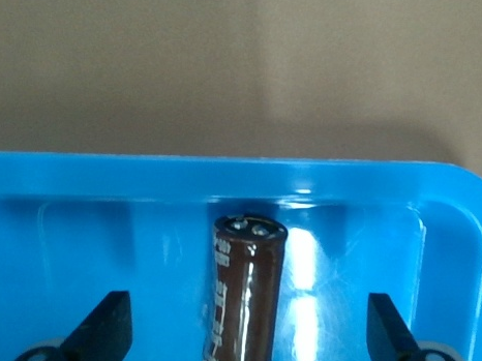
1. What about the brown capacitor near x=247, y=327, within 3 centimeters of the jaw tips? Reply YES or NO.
YES
